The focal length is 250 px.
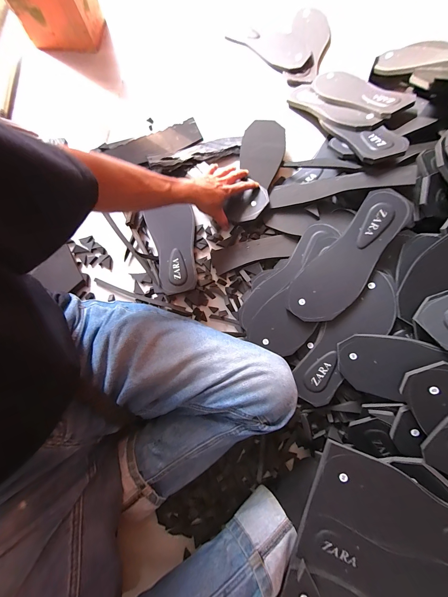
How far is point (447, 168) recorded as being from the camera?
1.379 ft

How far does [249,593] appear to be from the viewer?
1.091 feet

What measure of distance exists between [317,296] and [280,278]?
77 millimetres

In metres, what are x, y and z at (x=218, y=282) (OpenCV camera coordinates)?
(-0.012, -0.035, 0.539)

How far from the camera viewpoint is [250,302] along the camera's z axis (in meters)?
0.504

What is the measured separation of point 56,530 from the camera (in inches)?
12.78

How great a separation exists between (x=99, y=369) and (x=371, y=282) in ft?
1.521

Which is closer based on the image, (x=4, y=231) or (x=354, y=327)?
(x=4, y=231)

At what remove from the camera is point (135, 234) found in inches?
21.66

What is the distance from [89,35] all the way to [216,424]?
3.155 feet

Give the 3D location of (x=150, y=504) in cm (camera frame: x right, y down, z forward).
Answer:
(-12.1, 33.7, 41.3)

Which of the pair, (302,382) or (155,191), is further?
(302,382)

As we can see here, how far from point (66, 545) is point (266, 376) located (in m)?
0.333

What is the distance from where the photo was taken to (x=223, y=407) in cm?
36.2

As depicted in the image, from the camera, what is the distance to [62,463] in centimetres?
35.7

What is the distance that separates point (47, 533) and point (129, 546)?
0.188 meters

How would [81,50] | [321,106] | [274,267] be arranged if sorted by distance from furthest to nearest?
[81,50], [321,106], [274,267]

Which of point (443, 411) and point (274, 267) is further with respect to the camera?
point (274, 267)

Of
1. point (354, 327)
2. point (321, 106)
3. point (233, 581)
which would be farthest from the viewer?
point (321, 106)

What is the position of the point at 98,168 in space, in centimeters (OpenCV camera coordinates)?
(-16.5, -17.1, 33.2)

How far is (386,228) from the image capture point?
1.382 ft

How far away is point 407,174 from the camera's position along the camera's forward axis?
436 mm

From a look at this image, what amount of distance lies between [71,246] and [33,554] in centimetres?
50.8
